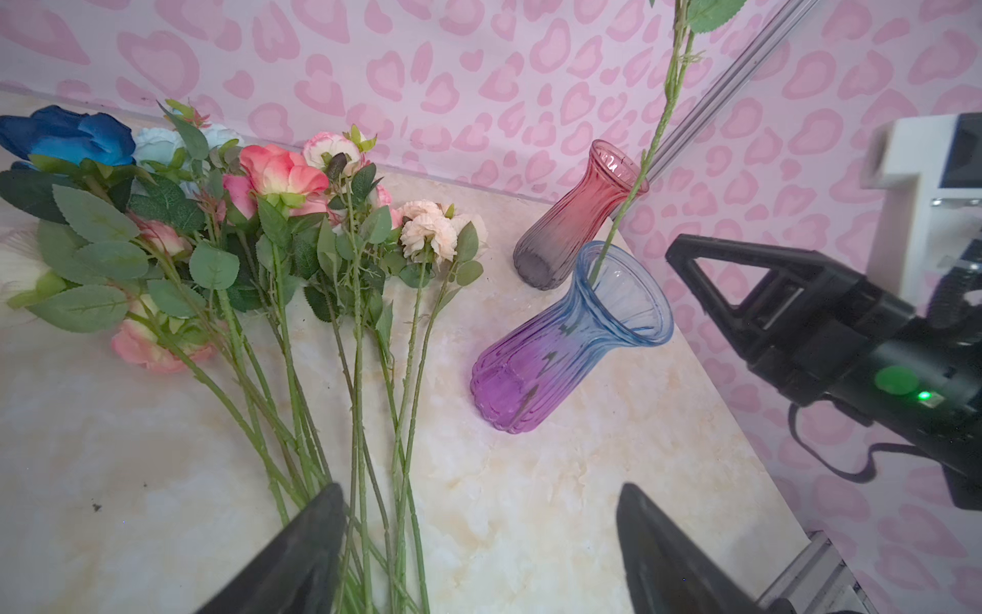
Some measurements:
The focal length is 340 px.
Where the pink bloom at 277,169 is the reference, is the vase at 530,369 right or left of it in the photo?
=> right
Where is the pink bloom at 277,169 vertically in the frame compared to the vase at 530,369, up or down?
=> up
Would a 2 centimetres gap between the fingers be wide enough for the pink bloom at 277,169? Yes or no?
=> no
